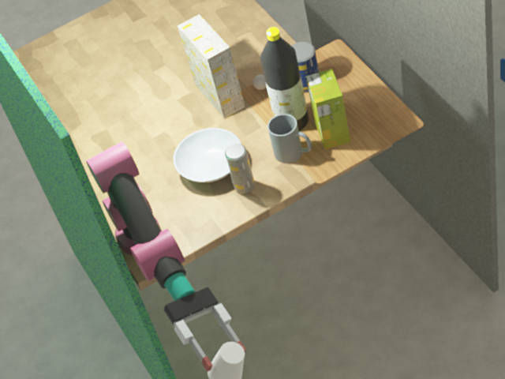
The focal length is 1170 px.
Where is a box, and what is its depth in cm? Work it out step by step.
Pixel: (211, 65)
Edges: (197, 15), (227, 116)
Size in the image = sqrt((227 - 197)^2 + (116 - 15)^2) = 105 px
Physical size: about 27.1 cm
Depth = focal length * physical size / size in the image = 1170 * 27.1 / 105 = 302.0 cm
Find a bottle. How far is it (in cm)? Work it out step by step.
Pixel: (283, 78)
Edges: (266, 83), (300, 76)
Size in the image = sqrt((300 - 266)^2 + (83 - 76)^2) = 35 px
Physical size: about 8.5 cm
Depth = focal length * physical size / size in the image = 1170 * 8.5 / 35 = 284.1 cm
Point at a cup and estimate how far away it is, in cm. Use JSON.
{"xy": [228, 362], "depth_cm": 239.2}
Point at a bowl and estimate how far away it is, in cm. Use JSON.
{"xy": [204, 155], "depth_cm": 297.9}
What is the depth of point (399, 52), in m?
3.36
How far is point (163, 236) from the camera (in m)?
2.55
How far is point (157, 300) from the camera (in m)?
3.87
